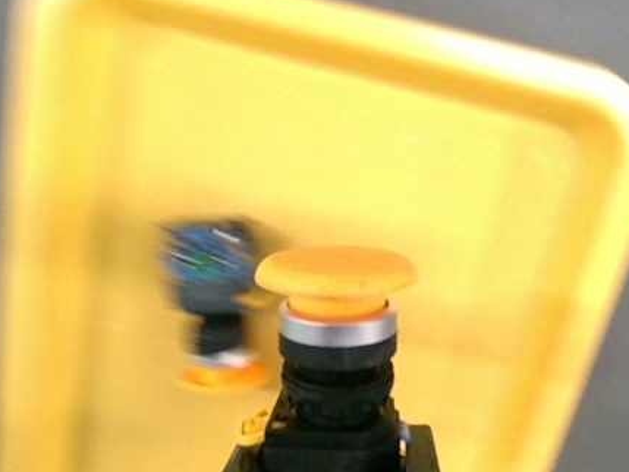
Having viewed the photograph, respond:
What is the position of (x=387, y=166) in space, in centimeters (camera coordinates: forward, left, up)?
(26.2, -3.4, 3.2)

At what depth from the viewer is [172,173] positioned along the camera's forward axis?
0.28 metres

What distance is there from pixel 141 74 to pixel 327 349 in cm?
19.4

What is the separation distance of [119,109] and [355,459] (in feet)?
0.69

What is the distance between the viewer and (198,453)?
1.019 ft

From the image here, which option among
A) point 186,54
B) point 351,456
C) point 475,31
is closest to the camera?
point 351,456

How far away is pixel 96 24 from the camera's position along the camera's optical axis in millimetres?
253

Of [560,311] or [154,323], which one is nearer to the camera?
[560,311]

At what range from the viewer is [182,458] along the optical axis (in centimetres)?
31.3

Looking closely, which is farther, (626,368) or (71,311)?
(71,311)

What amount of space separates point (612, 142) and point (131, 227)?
225mm

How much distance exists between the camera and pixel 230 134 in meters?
0.27

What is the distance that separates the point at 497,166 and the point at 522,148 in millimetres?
13

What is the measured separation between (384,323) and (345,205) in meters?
0.14

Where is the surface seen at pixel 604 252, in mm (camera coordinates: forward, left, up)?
(230, -123, -7)

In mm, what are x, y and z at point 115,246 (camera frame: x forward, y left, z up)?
(293, 99, -6)

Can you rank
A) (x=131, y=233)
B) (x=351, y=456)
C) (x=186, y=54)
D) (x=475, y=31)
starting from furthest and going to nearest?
(x=131, y=233), (x=186, y=54), (x=475, y=31), (x=351, y=456)

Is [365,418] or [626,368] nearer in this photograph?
[365,418]

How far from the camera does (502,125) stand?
0.25m

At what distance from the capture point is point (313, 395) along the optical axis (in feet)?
0.43

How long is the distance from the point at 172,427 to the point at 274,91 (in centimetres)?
18.5

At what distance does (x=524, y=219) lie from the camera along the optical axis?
256mm

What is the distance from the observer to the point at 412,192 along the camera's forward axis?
26.2 centimetres
